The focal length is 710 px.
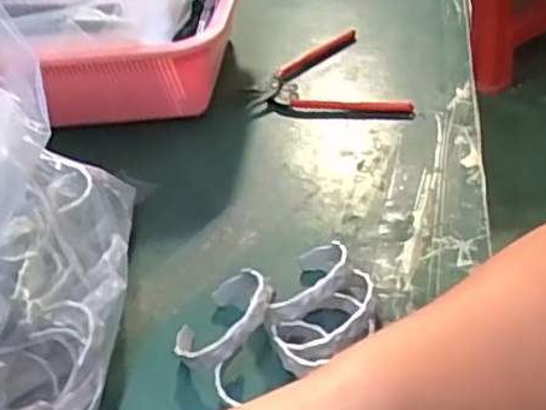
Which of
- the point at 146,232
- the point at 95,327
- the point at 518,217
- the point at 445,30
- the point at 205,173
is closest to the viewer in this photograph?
the point at 95,327

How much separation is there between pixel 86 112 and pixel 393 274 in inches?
11.45

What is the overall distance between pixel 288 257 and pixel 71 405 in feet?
0.492

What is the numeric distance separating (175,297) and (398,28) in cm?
38.9

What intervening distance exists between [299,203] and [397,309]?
0.377 ft

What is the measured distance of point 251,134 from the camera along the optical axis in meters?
0.568

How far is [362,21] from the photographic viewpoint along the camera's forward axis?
0.689m

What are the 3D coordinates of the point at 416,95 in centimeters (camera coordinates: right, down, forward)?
(11.7, -8.9, 57.3)

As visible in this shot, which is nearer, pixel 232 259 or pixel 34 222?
pixel 34 222

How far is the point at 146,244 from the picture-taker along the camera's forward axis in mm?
479

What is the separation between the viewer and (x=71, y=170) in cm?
44.1

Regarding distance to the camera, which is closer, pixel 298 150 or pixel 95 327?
pixel 95 327

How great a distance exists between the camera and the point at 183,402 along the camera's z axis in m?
0.378

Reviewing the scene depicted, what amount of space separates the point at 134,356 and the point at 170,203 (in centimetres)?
13.8

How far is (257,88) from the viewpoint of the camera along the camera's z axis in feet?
1.986

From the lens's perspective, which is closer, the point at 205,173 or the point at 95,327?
the point at 95,327

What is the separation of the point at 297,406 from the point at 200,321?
7.64 inches

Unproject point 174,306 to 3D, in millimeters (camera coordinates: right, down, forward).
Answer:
(-58, 60, 430)

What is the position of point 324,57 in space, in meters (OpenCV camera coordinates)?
(0.047, -0.135, 0.647)

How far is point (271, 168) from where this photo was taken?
530mm

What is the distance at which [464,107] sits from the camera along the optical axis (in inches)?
21.68

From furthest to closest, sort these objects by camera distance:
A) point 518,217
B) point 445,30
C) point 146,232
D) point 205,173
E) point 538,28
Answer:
point 538,28
point 518,217
point 445,30
point 205,173
point 146,232

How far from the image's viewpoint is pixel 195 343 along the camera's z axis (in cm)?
40.8
